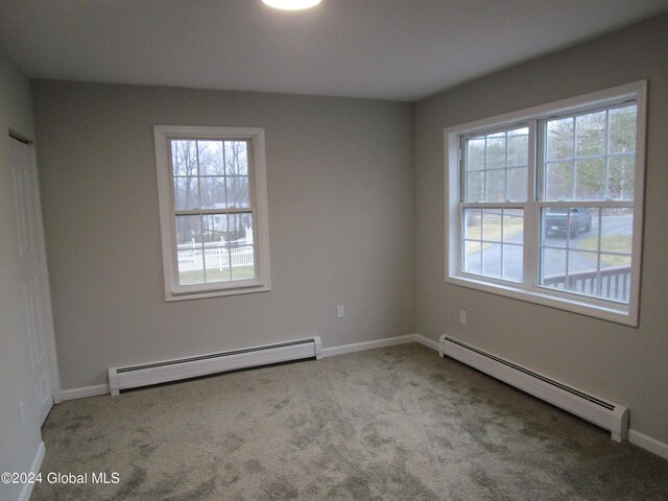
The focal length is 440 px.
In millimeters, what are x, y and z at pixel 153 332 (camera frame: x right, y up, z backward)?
(-1524, -694, -3754)

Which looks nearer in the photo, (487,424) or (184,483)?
(184,483)

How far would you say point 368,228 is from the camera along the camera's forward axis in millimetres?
4445

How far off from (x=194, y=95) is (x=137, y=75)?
1.68ft

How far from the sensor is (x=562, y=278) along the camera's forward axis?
3217mm

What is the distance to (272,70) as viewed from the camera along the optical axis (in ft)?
10.7

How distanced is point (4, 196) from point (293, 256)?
229 centimetres

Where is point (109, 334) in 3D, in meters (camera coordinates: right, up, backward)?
(-1.84, -0.69, -3.62)

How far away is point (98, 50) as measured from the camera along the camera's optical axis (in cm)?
274

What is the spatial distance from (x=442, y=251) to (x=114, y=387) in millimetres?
3093

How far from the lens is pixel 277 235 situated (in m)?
4.08

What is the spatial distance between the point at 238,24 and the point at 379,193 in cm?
236

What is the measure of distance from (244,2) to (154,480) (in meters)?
2.54

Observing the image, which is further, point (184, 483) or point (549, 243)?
point (549, 243)

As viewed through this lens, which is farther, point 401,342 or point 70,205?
point 401,342

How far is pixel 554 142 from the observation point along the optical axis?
3.20m

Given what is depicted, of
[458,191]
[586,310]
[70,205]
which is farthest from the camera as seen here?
[458,191]

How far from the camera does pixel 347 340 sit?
444cm

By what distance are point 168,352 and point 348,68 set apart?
2746mm

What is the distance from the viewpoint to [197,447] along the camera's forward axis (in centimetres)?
276

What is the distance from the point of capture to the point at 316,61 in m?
3.08

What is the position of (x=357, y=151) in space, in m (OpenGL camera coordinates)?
(0.23, 0.96, -4.32)

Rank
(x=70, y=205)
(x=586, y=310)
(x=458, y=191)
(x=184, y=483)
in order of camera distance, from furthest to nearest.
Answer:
(x=458, y=191) > (x=70, y=205) > (x=586, y=310) > (x=184, y=483)
